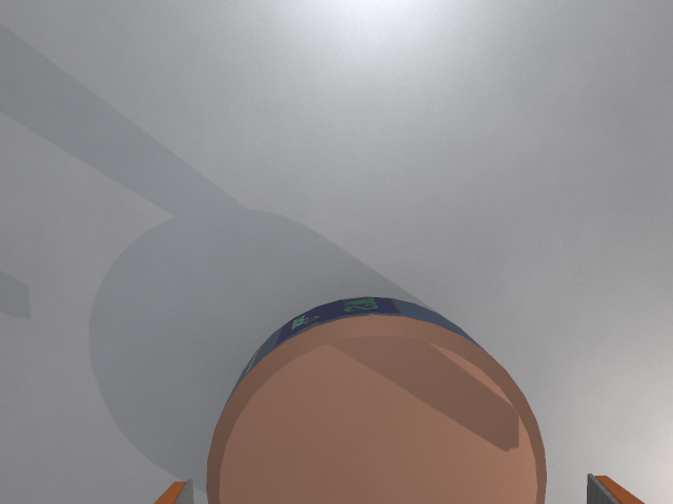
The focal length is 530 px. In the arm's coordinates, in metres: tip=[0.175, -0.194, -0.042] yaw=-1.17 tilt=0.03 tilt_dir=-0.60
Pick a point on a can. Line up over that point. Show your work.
Can: at (374, 416)
Going straight down, the gripper lands at: (384, 473)
Error right in the image ≈ -0.002 m
Error up in the image ≈ 0.014 m
Image right, in the arm's axes = (cos(yaw), sin(yaw)) = (cos(-1.17), sin(-1.17)) = (0.390, -0.921)
Image up, in the arm's axes = (-sin(yaw), cos(yaw)) = (0.921, 0.390)
Move = error right × image right + error up × image up = -0.002 × (0.390, -0.921) + 0.014 × (0.921, 0.390) = (0.012, 0.007) m
New position = tip + move = (0.175, -0.194) + (0.012, 0.007) = (0.187, -0.187) m
Length of the move = √(0.012² + 0.007²) = 0.014 m
Lined up before moving (within 0.02 m)? 0.014 < 0.02, so yes
